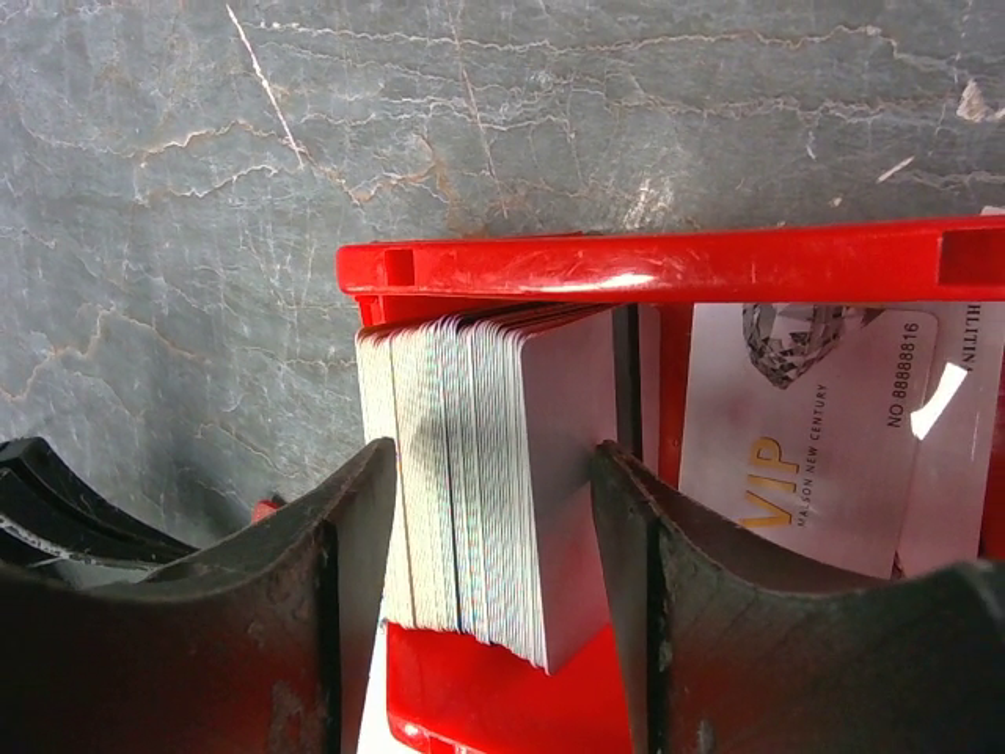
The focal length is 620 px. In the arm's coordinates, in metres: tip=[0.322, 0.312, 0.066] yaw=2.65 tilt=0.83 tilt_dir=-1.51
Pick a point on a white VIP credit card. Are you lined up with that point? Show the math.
White VIP credit card: at (804, 391)
Spot straight below the gripper: (491, 451)
Error right in the picture ≈ 0.065 m
Error up in the picture ≈ 0.013 m
Picture right, in the arm's axes = (cos(yaw), sin(yaw)) = (cos(2.65), sin(2.65)) = (-0.882, 0.472)
Picture up, in the arm's axes = (-sin(yaw), cos(yaw)) = (-0.472, -0.882)
Move = error right × picture right + error up × picture up = 0.065 × (-0.882, 0.472) + 0.013 × (-0.472, -0.882) = (-0.063, 0.019) m
Goal = tip + move = (0.322, 0.312) + (-0.063, 0.019) = (0.259, 0.331) m
Distance to move = √((-0.063)² + 0.019²) = 0.066 m
Lined up (within 0.02 m)? 0.066 ≥ 0.02, so no
